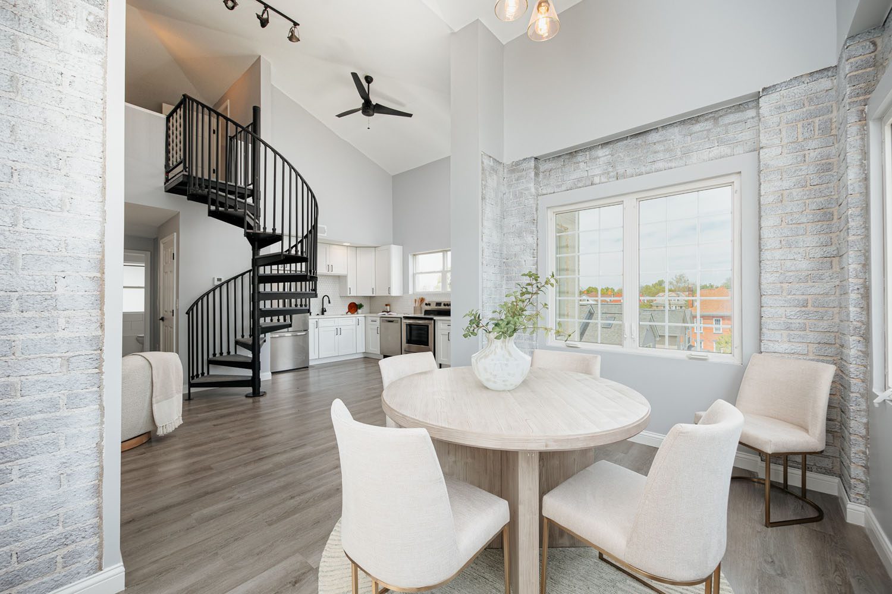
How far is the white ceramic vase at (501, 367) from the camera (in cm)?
175.4
